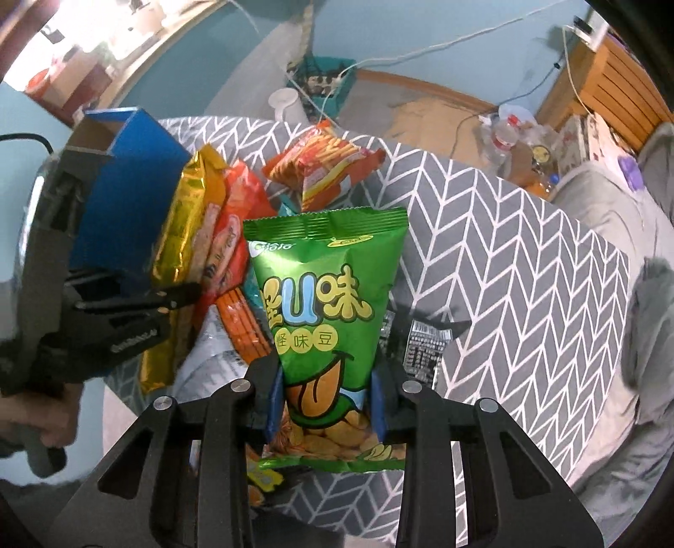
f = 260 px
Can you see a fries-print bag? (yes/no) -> Yes
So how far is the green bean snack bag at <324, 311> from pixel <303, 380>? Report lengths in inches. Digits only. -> 1.1
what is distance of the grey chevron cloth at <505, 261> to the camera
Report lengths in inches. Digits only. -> 7.5
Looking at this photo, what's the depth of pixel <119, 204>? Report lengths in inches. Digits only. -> 7.3
